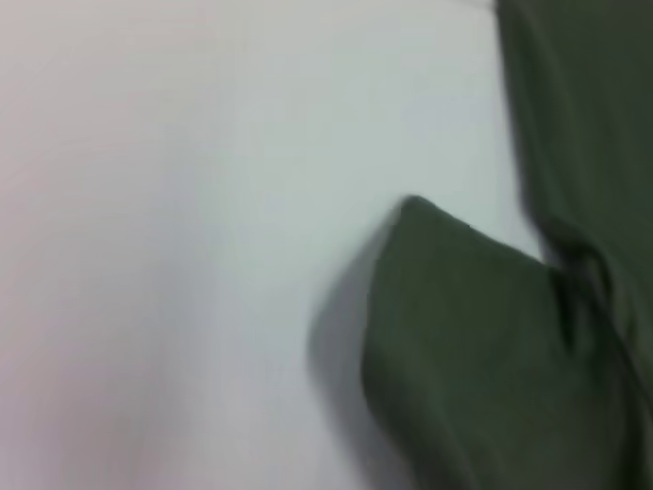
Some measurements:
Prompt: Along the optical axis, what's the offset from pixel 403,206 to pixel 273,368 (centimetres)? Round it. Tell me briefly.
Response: Looks like -4 centimetres.

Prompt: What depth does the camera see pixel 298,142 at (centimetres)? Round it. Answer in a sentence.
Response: It's 26 centimetres away.

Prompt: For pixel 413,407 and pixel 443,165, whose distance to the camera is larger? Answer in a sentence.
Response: The farther one is pixel 443,165.

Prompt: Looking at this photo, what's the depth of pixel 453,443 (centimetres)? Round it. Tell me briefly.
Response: 22 centimetres.

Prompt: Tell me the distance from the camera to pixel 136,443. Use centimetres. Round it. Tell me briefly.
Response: Close to 19 centimetres.

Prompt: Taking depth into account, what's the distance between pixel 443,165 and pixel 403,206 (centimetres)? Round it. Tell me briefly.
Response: 3 centimetres or so.

